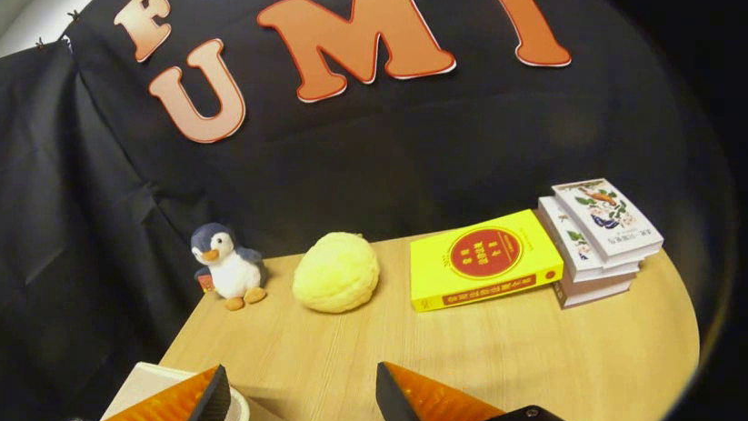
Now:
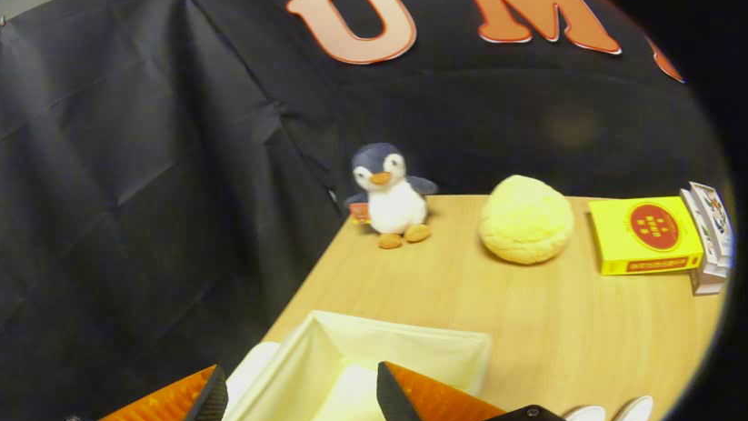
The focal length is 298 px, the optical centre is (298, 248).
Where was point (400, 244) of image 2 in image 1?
[242, 305]
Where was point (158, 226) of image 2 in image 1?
[59, 302]
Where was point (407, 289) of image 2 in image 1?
[241, 345]
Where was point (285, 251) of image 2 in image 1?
[174, 318]
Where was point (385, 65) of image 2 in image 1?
[227, 141]
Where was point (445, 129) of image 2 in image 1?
[283, 195]
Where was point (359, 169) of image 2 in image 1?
[193, 249]
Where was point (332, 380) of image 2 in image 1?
hidden
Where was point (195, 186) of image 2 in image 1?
[85, 265]
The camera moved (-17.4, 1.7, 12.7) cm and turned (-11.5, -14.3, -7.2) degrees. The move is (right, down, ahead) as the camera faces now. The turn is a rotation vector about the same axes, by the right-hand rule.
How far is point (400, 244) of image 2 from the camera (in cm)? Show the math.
In image 1: (242, 305)
Lens distortion: too large to triangulate
Estimated depth ≈ 57.0 cm
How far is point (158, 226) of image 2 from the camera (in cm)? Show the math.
In image 1: (59, 302)
Lens distortion: too large to triangulate
Estimated depth ≈ 73.5 cm
